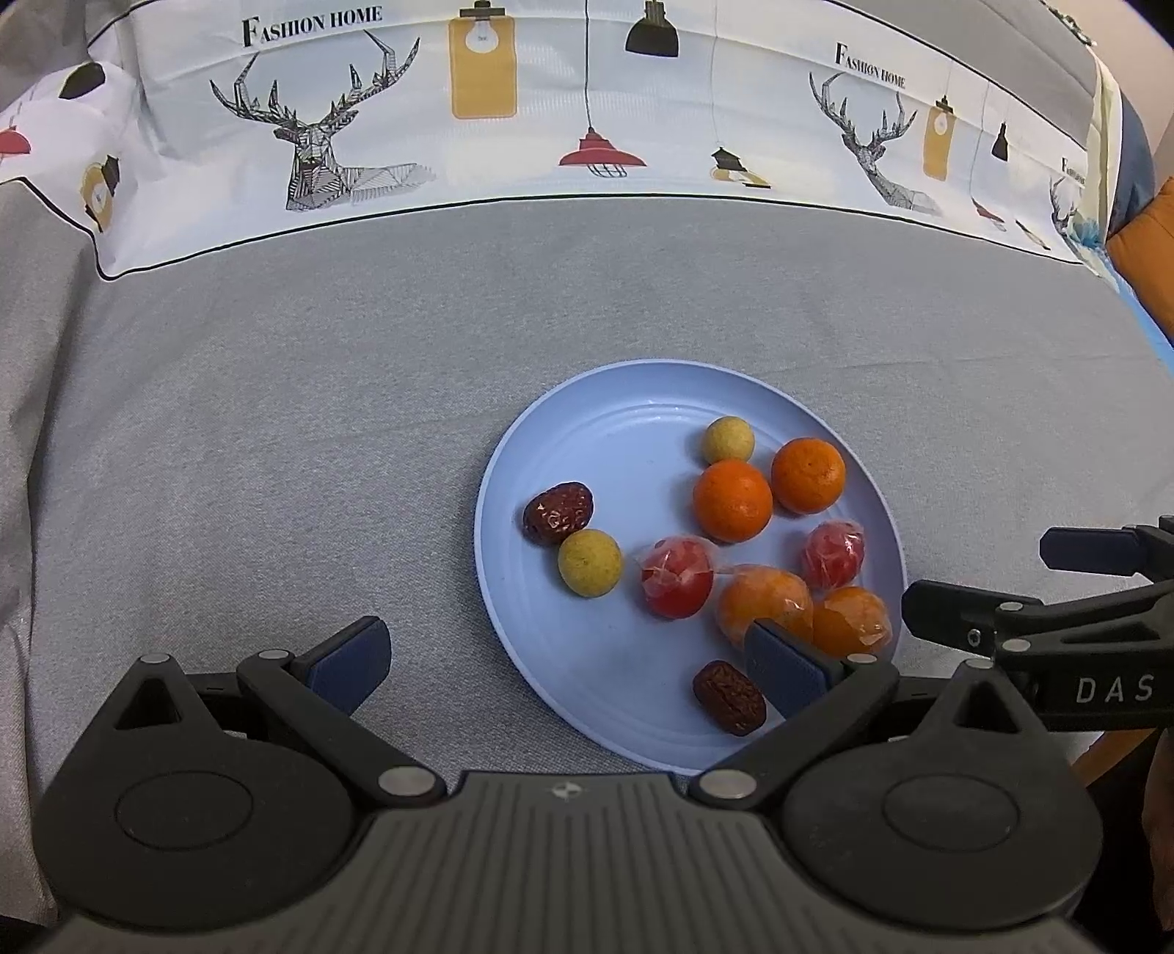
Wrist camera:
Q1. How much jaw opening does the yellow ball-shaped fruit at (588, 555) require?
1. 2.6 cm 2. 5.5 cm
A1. 1

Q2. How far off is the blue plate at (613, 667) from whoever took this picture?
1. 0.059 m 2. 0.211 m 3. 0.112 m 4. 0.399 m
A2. 2

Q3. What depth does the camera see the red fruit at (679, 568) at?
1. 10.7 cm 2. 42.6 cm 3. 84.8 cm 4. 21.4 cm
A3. 4

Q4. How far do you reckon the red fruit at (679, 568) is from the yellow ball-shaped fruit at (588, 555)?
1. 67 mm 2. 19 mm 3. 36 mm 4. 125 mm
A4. 3

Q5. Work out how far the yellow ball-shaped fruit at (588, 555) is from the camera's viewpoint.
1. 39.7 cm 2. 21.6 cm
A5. 2

